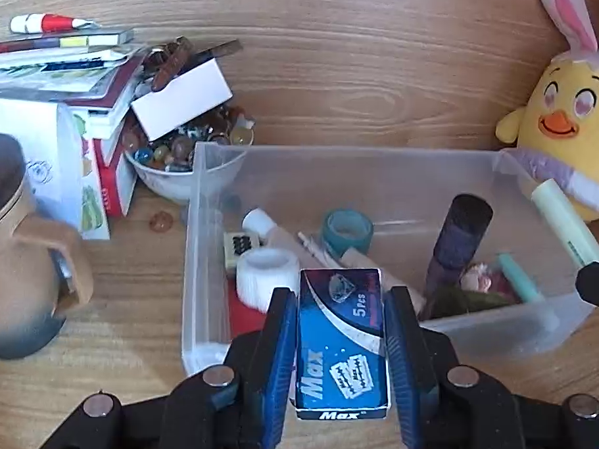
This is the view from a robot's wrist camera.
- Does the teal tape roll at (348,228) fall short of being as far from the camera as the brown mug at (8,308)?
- No.
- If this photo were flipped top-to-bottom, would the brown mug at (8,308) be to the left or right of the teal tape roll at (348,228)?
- Left.
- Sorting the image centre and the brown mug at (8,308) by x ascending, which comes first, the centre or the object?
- The object.
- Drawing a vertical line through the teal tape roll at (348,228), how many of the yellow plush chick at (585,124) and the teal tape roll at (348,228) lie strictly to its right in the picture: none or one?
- One.
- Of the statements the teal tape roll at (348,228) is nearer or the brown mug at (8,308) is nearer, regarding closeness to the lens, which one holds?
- The brown mug is nearer.
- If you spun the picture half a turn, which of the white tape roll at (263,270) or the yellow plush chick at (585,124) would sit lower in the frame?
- The yellow plush chick.
